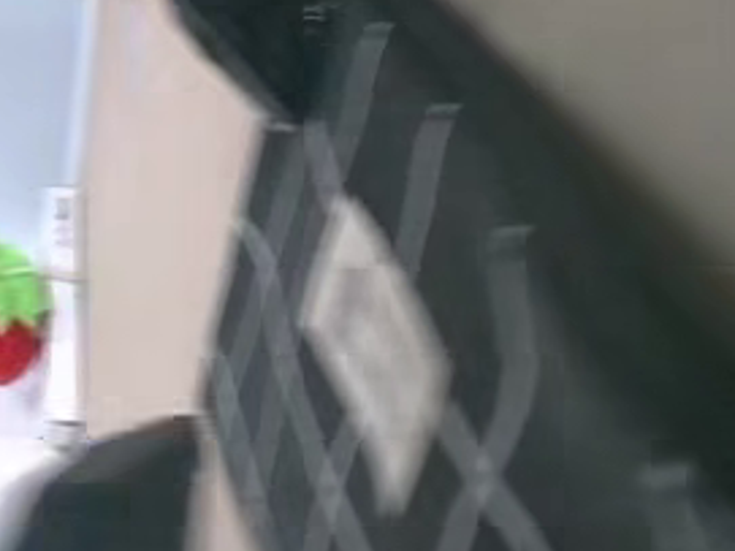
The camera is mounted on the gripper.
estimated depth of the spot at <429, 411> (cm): 14.4
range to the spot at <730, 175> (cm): 11.1
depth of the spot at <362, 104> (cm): 17.7
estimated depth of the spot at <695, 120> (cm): 11.8
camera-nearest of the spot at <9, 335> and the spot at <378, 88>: spot at <378, 88>
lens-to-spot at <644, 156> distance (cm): 12.5
